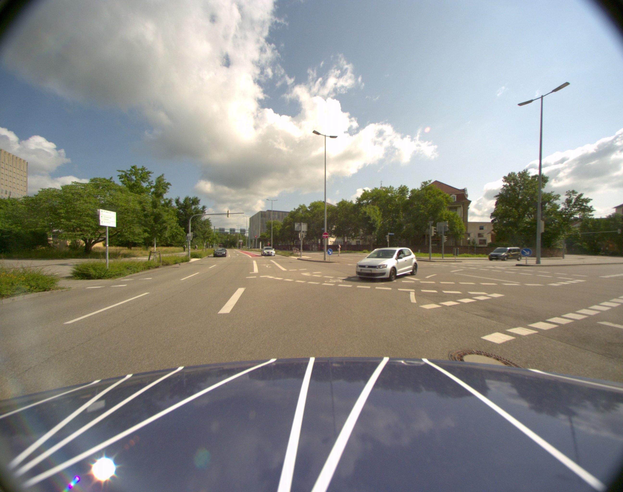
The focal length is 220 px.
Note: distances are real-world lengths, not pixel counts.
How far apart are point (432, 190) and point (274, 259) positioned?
48903mm

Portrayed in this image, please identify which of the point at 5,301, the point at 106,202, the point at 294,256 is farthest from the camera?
the point at 294,256

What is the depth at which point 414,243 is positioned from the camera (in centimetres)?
7079

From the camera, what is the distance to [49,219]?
17962mm

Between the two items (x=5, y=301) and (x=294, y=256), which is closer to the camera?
(x=5, y=301)

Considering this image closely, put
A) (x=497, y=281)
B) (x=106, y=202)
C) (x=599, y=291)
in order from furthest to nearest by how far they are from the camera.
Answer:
(x=106, y=202) → (x=497, y=281) → (x=599, y=291)

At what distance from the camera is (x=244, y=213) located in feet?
88.0

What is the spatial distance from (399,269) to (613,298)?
616 centimetres

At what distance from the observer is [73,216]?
18329mm

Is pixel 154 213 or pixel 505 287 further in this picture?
pixel 154 213

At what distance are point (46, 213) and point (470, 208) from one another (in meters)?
81.5

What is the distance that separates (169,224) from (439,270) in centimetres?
1934

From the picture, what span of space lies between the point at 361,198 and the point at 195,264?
5191 centimetres

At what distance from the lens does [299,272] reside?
44.9 ft

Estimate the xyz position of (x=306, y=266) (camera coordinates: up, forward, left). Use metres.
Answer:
(-1.43, 17.75, 0.50)

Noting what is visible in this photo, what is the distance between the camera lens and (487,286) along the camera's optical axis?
8.65 metres

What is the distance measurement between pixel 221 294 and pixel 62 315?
3.76 metres

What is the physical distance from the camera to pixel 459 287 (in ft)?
27.7

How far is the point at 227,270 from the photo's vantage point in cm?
1523

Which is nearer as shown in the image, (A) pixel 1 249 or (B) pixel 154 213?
(B) pixel 154 213

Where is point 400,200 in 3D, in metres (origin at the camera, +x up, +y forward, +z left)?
(12.46, 57.53, -22.97)

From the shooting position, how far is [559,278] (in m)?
10.4

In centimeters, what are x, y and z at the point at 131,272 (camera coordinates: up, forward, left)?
(-137, 1227, 1017)
